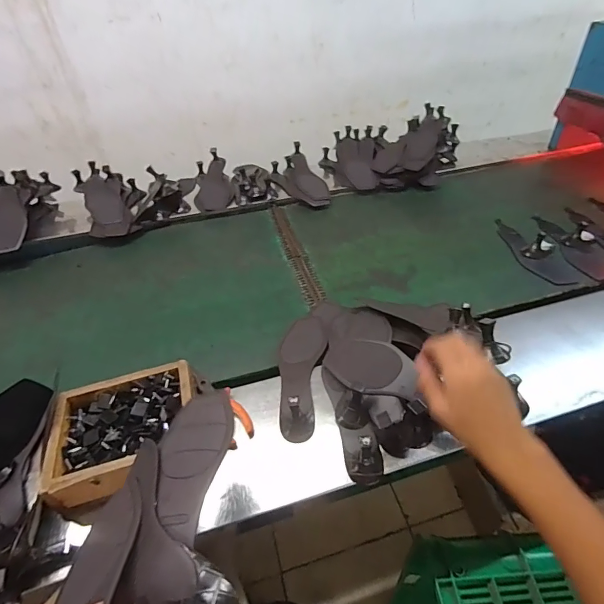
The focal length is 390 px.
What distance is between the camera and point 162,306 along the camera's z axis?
31.75 inches

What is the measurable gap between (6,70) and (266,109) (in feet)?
3.36

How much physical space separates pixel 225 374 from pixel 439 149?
2.958 ft

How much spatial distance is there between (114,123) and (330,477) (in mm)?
1708

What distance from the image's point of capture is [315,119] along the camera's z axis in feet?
6.04

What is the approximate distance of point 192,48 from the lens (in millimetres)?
1593

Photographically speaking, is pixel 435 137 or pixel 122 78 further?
pixel 122 78

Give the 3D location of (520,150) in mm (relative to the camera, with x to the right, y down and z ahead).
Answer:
(737, -511, 1291)

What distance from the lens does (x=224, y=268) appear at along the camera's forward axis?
88.5 cm

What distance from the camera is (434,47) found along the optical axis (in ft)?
6.00

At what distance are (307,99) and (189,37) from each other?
1.793 ft

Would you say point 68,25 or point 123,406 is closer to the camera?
point 123,406

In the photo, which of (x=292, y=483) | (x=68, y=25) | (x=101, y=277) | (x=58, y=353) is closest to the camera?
(x=292, y=483)

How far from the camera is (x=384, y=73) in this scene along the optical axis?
183.5cm

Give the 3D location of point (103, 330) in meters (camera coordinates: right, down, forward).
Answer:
(-0.390, 0.055, 0.781)

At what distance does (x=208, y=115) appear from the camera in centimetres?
173.2

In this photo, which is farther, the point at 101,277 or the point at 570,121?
the point at 570,121

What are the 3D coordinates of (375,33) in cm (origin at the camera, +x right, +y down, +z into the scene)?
(33.3, -120.5, 172.1)

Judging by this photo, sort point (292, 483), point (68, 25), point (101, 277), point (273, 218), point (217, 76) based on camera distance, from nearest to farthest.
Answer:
point (292, 483)
point (101, 277)
point (273, 218)
point (68, 25)
point (217, 76)

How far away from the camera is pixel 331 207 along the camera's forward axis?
106.1 centimetres

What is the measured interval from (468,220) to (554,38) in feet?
5.32

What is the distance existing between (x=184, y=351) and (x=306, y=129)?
1478 mm

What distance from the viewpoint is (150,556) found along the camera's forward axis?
0.31 metres
